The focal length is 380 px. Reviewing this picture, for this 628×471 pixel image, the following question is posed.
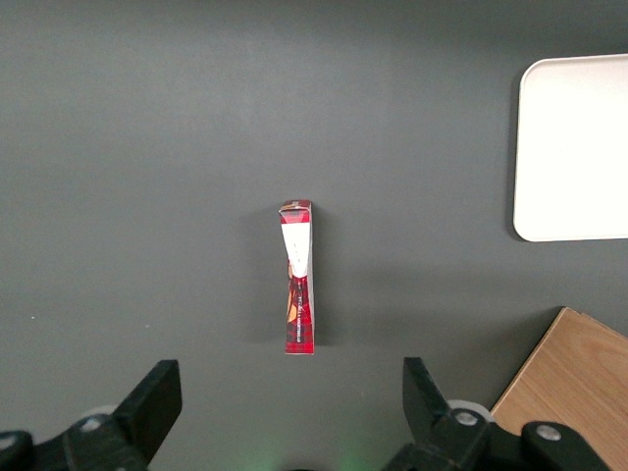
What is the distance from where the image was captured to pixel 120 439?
0.099m

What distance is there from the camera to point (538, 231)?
597mm

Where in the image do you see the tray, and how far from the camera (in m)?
[574,147], 0.571 m

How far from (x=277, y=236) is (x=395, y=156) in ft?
0.738

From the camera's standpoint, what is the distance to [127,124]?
591 mm

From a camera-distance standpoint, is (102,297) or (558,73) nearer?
(558,73)

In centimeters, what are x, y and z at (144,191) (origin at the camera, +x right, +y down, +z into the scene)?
(-27.7, -7.9, 61.0)

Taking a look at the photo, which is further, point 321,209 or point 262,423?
point 262,423

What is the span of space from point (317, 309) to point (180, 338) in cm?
24.5

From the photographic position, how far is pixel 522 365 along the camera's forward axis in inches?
25.22

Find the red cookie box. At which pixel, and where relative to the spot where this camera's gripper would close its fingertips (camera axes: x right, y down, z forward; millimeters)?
(297, 279), offset (-13, 0, 350)

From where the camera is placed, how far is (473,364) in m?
0.645

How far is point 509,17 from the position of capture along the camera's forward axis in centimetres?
54.2

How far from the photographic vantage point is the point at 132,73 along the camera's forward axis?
57.6 centimetres

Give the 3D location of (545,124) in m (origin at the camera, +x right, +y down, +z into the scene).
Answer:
(0.342, -0.175, 0.566)

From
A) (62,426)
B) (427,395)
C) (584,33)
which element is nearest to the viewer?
(427,395)

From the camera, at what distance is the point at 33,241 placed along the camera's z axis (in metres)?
0.634

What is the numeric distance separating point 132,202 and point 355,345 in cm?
43.8

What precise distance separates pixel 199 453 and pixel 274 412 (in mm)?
168
